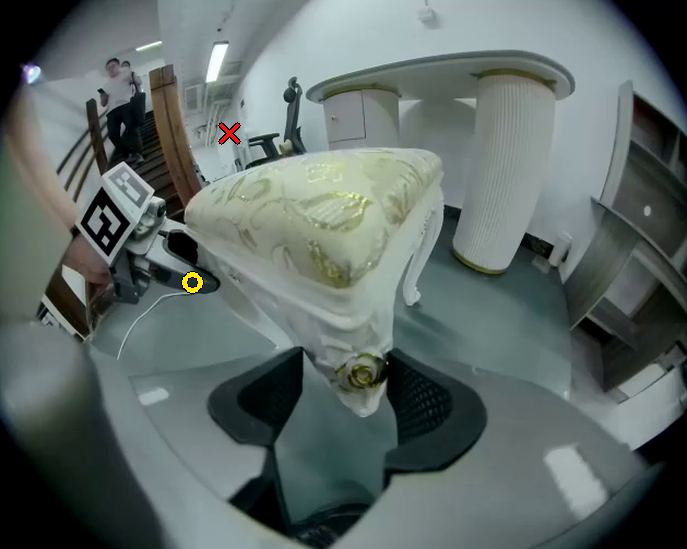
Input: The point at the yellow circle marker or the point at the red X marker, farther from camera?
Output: the point at the red X marker
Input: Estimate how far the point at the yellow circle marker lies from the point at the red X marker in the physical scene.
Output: 223 in
